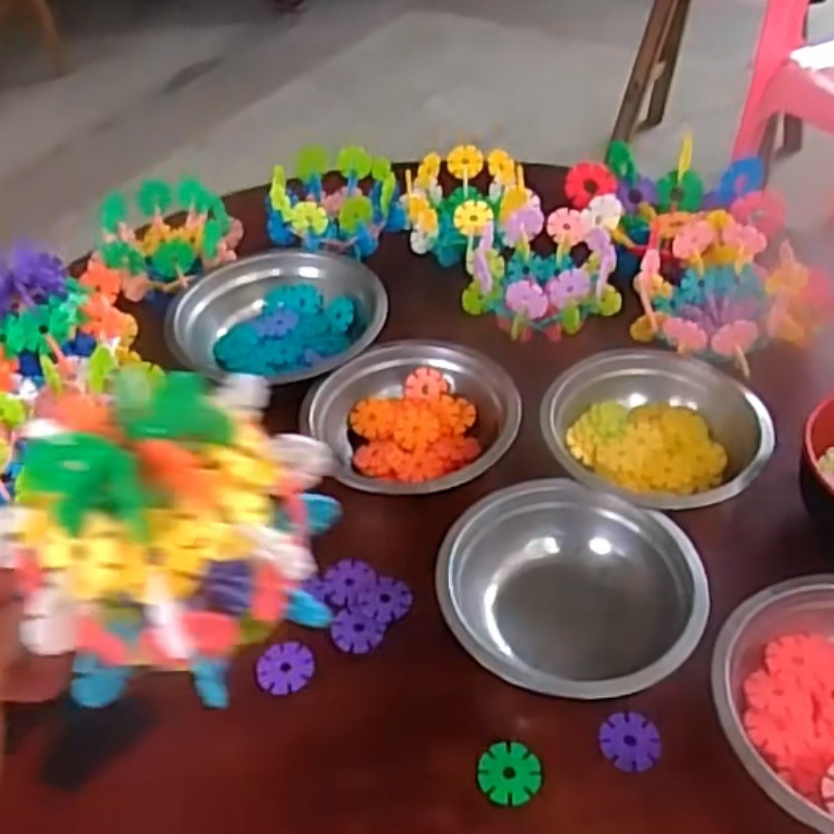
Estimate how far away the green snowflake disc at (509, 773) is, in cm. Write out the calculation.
Edge pixels: (475, 773), (543, 773)
Physical span ≈ 3.5 cm
Span in the image = 543 - 475 = 68 px
Focal length ≈ 880 px
Depth = focal length · physical span / span in the image = 880 · 3.5 / 68 = 45.3 cm
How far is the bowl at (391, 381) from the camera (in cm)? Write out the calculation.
Edge pixels: (299, 418), (522, 418)
Physical span ≈ 15.6 cm
Span in the image = 522 - 299 = 223 px
Depth = focal length · physical span / span in the image = 880 · 15.6 / 223 = 61.6 cm
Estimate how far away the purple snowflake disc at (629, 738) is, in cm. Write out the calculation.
Edge pixels: (598, 741), (661, 741)
Physical span ≈ 3.4 cm
Span in the image = 661 - 598 = 63 px
Depth = focal length · physical span / span in the image = 880 · 3.4 / 63 = 47.5 cm
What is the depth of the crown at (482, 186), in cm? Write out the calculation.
Edge pixels: (402, 196), (532, 196)
Physical span ≈ 11.4 cm
Span in the image = 532 - 402 = 130 px
Depth = focal length · physical span / span in the image = 880 · 11.4 / 130 = 77.2 cm
